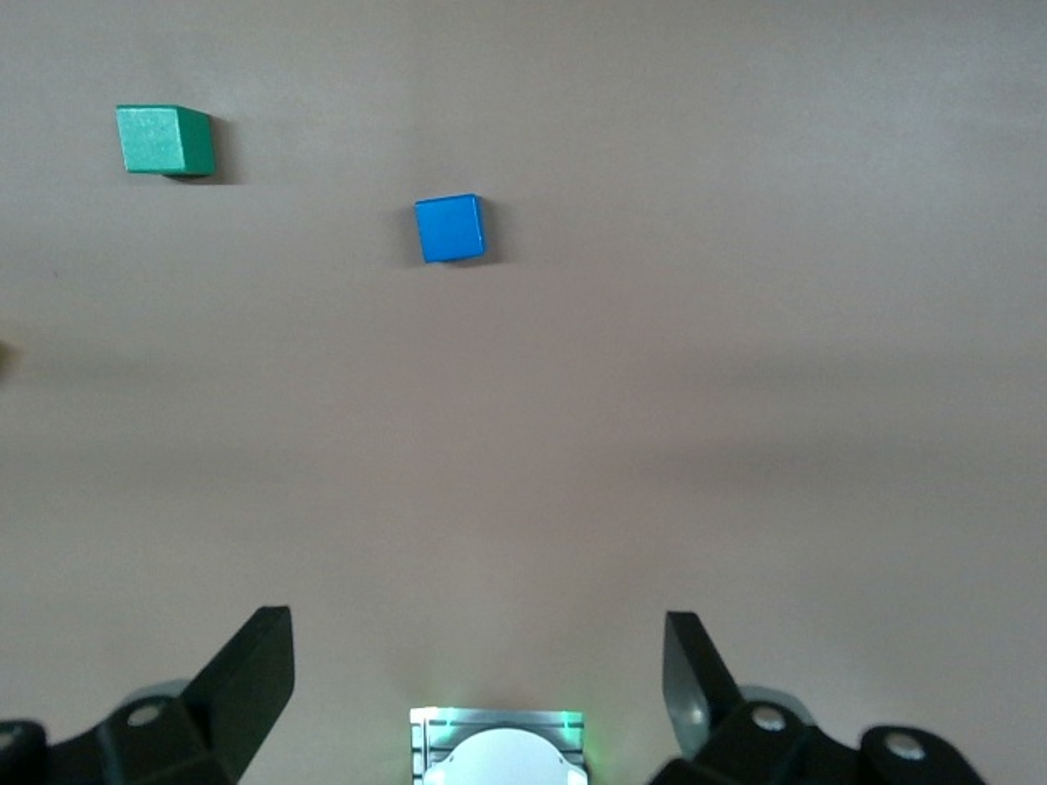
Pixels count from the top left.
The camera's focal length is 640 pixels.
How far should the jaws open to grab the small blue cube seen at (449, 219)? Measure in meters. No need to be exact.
Approx. 0.05 meters
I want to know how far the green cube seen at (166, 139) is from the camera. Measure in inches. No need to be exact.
Approx. 19 inches
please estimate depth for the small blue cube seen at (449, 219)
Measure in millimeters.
Approx. 514 millimeters
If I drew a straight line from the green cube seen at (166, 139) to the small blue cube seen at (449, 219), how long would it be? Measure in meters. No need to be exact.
Approx. 0.23 meters
